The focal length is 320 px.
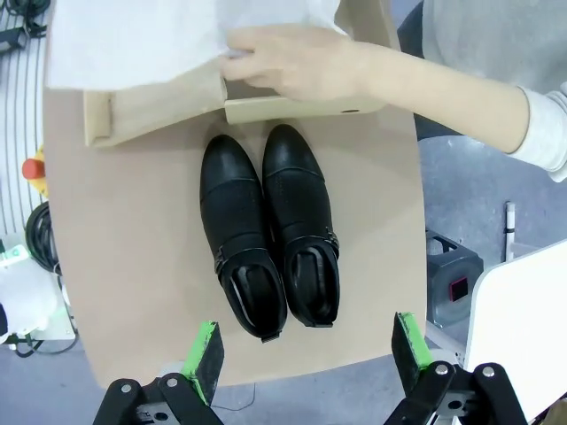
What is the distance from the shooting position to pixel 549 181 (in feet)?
4.448

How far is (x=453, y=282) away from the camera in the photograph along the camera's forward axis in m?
1.021

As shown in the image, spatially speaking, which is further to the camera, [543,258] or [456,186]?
[456,186]

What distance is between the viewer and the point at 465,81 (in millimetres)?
246

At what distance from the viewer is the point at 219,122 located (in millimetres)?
427

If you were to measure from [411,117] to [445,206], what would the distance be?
1128 mm

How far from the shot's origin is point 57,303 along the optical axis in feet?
1.761

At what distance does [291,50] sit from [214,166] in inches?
7.58

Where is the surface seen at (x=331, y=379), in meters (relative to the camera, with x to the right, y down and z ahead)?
(0.277, 0.748, 1.408)

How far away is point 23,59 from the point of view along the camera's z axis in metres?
0.453

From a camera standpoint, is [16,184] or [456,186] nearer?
[16,184]

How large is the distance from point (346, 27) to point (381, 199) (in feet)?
0.867

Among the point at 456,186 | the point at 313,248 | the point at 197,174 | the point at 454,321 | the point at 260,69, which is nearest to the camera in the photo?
the point at 260,69

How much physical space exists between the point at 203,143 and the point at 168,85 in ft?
0.335

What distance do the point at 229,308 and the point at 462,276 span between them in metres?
0.933

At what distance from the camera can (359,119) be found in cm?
43.2

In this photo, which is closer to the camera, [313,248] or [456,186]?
[313,248]

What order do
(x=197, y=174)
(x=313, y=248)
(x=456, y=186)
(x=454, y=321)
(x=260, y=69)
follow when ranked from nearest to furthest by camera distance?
(x=260, y=69) < (x=313, y=248) < (x=197, y=174) < (x=454, y=321) < (x=456, y=186)

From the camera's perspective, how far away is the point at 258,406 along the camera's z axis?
142.0cm

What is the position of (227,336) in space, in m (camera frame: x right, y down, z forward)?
(-0.071, 0.173, 0.467)

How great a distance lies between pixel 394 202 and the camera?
450 mm

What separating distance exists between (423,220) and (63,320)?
2.272 feet

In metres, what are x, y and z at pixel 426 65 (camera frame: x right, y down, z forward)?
(0.139, -0.144, 0.247)
